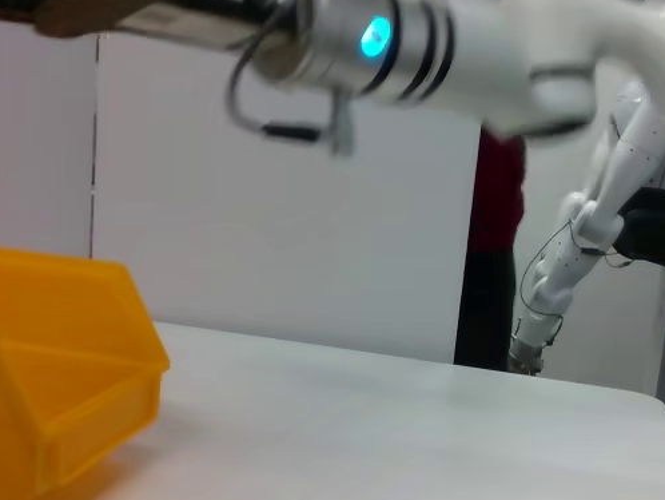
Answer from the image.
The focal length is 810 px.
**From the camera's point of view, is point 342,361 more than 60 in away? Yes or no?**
no

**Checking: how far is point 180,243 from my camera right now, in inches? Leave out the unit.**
34.4

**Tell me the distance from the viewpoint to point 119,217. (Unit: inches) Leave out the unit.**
34.8

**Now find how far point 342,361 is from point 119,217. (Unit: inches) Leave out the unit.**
11.7

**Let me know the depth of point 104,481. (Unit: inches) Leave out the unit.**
19.1

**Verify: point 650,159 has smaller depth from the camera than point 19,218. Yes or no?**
no

